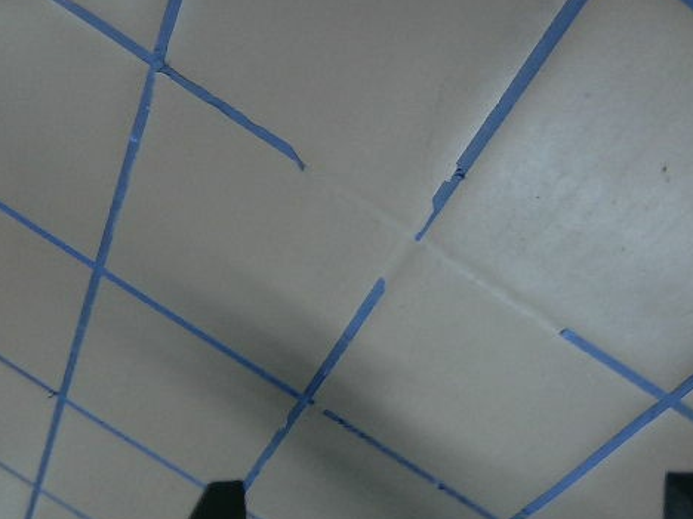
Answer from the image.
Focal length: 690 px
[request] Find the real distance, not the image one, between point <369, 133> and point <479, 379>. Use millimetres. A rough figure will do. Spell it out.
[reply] Two hundred thirty-seven millimetres
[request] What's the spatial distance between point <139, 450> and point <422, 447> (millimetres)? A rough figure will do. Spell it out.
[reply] Three hundred seventy-three millimetres
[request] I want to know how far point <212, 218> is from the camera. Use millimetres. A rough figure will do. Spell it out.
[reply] Six hundred two millimetres
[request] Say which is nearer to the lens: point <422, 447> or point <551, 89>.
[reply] Point <551, 89>
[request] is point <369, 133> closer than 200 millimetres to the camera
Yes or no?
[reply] No
